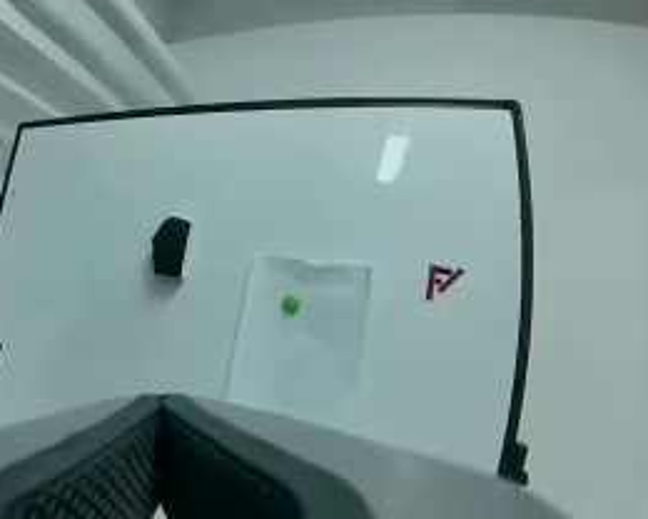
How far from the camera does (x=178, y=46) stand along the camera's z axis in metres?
1.666

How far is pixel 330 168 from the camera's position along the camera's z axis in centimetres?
70.6

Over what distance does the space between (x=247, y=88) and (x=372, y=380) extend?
139.3cm

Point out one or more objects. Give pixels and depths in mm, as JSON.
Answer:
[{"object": "paper", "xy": [300, 330], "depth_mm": 672}]

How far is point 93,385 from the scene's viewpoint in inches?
26.13

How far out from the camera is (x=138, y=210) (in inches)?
27.84

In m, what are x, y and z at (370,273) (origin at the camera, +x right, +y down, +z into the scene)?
(0.078, 0.023, 0.681)

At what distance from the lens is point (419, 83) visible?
1.541 metres

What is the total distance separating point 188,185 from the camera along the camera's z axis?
2.332 feet

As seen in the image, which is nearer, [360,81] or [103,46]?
[103,46]

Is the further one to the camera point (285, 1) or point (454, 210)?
point (285, 1)

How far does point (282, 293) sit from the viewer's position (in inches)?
26.77

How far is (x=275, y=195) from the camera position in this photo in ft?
2.306

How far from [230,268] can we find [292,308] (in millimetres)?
134

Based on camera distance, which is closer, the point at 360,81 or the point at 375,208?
the point at 375,208

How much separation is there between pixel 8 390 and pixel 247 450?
0.952m

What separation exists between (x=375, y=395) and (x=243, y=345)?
23.7cm

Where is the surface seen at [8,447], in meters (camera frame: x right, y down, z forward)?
(-0.058, 0.042, 0.055)
